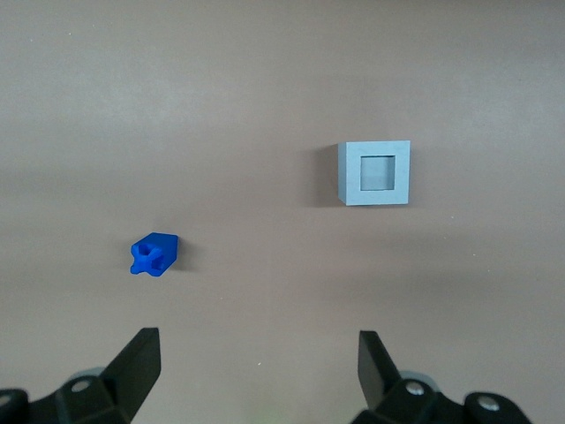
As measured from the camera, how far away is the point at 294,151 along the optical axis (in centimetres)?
55.6

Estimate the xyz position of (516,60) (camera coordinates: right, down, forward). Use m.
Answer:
(0.364, -0.241, 0.534)

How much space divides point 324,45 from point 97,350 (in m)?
0.66

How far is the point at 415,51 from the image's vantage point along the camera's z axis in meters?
0.53

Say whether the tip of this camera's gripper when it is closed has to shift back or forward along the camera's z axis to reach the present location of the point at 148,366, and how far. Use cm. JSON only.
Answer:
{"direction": "back", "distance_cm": 2.4}

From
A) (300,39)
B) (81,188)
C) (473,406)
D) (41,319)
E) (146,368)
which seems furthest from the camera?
(41,319)

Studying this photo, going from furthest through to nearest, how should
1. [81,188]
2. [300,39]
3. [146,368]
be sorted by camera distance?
[81,188], [300,39], [146,368]

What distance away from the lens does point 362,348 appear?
140 millimetres

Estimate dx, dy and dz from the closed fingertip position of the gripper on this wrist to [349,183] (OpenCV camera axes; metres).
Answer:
(0.099, -0.095, 0.332)

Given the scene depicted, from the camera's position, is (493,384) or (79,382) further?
(493,384)

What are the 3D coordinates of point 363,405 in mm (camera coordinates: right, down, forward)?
(146, 366, 641)

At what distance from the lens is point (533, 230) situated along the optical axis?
58.3cm

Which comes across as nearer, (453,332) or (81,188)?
(81,188)

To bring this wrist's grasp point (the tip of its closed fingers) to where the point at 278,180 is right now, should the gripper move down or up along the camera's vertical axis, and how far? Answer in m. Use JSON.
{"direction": "up", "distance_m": 0.106}

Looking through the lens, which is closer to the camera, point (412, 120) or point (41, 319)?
point (412, 120)

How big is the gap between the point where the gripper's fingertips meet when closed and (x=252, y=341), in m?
0.50

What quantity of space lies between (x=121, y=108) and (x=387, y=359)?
56.4cm

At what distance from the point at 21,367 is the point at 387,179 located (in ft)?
2.38

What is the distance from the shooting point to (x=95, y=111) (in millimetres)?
542

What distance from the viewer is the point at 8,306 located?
59.7 cm

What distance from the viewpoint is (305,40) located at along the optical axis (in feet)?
1.73

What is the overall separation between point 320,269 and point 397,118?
283 millimetres

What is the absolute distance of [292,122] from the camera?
1.797 feet

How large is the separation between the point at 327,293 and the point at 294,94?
0.34m

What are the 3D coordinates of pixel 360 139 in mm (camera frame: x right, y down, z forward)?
(121, -120, 554)

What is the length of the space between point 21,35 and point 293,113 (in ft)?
1.43

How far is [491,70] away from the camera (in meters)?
0.54
